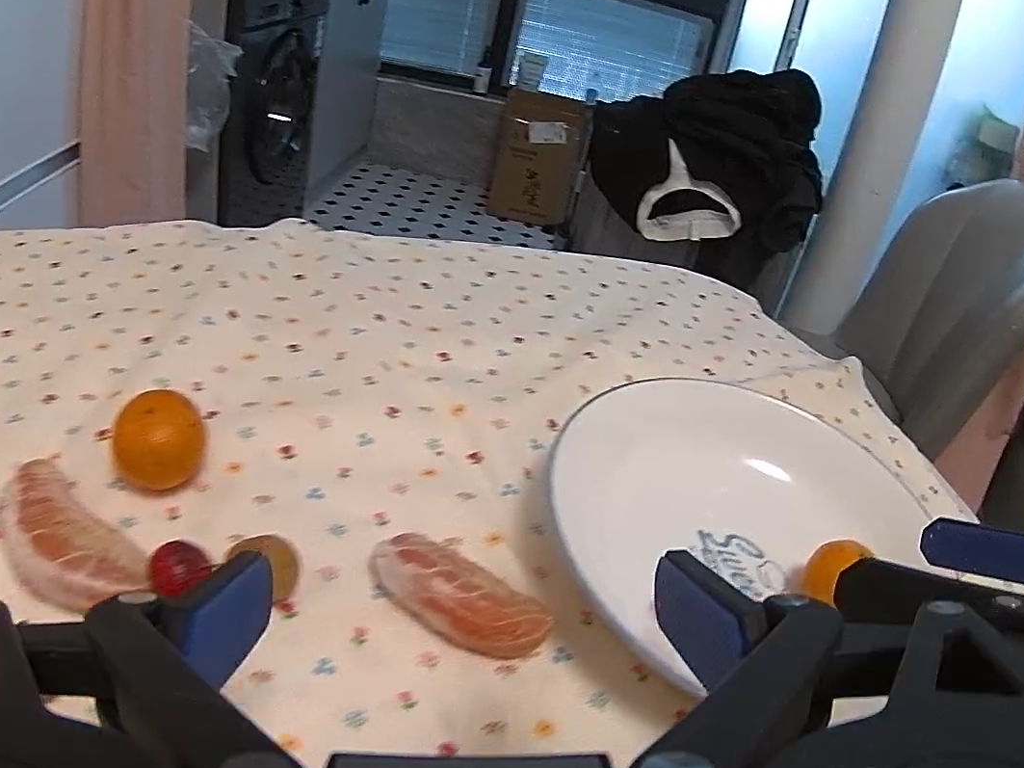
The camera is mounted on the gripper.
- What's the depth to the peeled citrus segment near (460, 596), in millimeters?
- Measured from the camera, the peeled citrus segment near (460, 596) is 251 millimeters away.
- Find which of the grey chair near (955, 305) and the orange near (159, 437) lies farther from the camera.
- Between the orange near (159, 437) and the grey chair near (955, 305), the one that lies farther from the camera is the grey chair.
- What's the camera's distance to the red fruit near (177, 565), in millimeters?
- The z-distance from the camera to the red fruit near (177, 565) is 236 millimeters.
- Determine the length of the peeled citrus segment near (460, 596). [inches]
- Judging from the image, the peeled citrus segment near (460, 596) is about 2.9 inches long.
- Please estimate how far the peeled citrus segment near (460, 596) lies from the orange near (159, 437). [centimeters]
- The direct distance between the peeled citrus segment near (460, 596) and the orange near (159, 437) works out to 13.7 centimeters.
